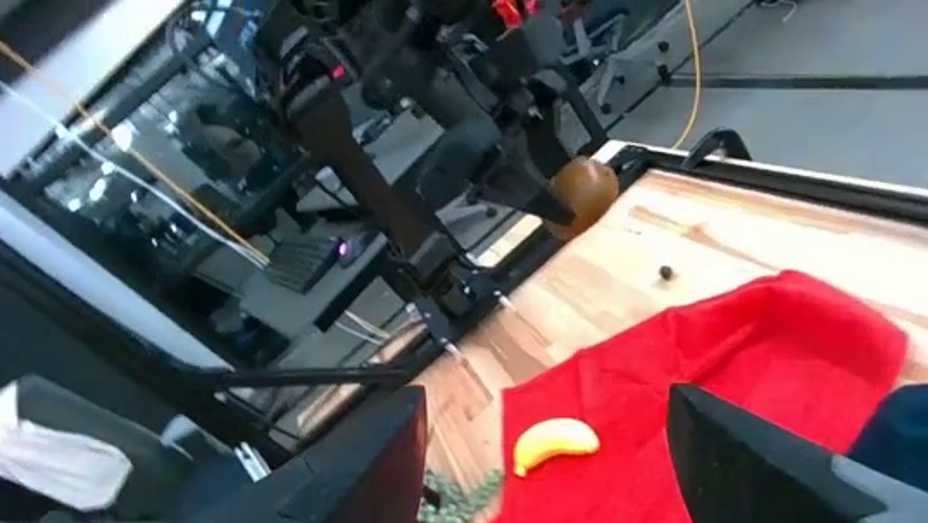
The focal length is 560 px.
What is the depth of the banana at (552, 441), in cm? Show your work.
Real size: about 8.5 cm
Opposite edges: (514, 454), (591, 429)
Size in pixels = sqrt((591 - 514)^2 + (454 - 429)^2) = 81 px
Depth = focal length * real size / size in pixels = 560 * 8.5 / 81 = 58.8 cm
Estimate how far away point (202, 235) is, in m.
3.45
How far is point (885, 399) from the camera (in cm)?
40.1
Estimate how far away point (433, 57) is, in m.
0.41
